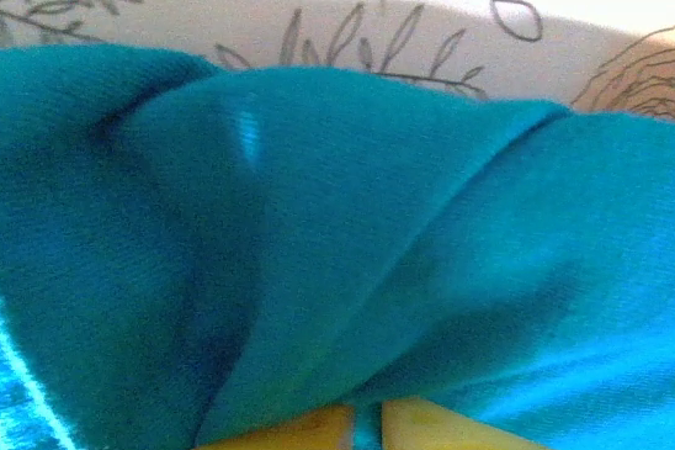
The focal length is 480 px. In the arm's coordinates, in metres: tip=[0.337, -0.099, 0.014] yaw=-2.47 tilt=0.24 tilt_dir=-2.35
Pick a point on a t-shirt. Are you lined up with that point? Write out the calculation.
T-shirt: at (363, 255)
Spot straight below the gripper: (364, 418)
Offset right in the image ≈ -0.003 m
Offset up in the image ≈ 0.042 m
Image right, in the arm's axes = (cos(yaw), sin(yaw)) = (cos(-2.47), sin(-2.47)) = (-0.783, -0.622)
Image up, in the arm's axes = (-sin(yaw), cos(yaw)) = (0.622, -0.783)
Move = offset right × image right + offset up × image up = -0.003 × (-0.783, -0.622) + 0.042 × (0.622, -0.783) = (0.028, -0.031) m
Target = tip + move = (0.337, -0.099) + (0.028, -0.031) = (0.365, -0.130) m
Distance to move = √(0.028² + (-0.031)²) = 0.042 m
Lined up (within 0.02 m)? 0.042 ≥ 0.02, so no
